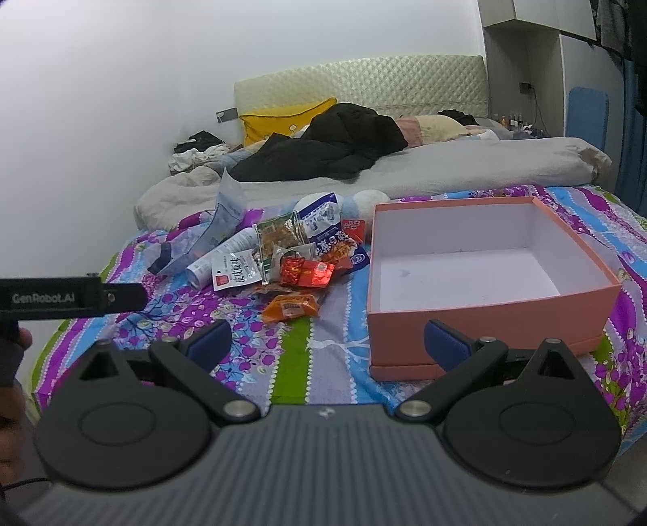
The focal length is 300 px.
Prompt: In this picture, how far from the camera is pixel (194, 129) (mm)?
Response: 2074 mm

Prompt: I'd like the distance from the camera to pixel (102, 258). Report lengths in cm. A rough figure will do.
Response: 114 cm

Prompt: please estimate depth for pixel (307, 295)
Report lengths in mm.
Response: 494 mm

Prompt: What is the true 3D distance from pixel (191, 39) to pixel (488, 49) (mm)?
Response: 2194 mm

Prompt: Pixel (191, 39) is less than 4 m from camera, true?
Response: yep

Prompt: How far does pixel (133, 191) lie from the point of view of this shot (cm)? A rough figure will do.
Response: 141 cm

